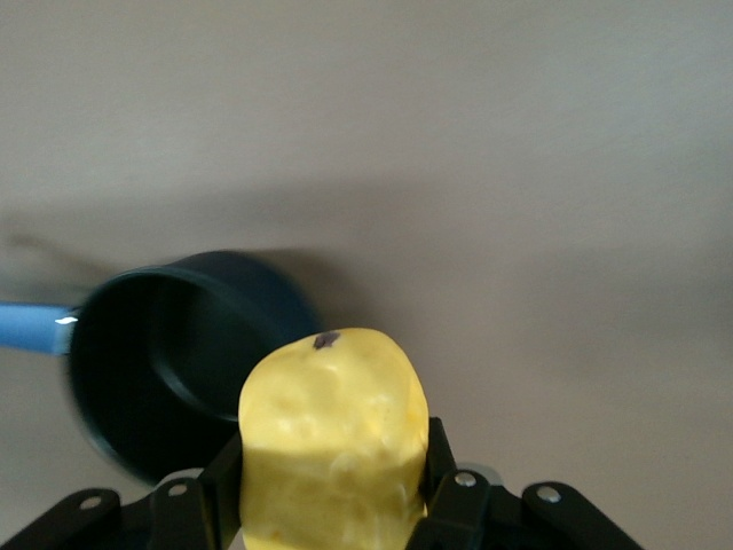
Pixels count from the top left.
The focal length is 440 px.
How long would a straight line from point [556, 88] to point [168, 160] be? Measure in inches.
11.0 in
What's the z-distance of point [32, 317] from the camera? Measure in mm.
288 mm
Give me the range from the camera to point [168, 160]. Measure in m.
0.336 m
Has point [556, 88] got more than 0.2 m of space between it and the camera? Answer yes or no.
yes
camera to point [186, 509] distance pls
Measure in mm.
102 mm
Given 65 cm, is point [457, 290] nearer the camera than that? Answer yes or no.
yes
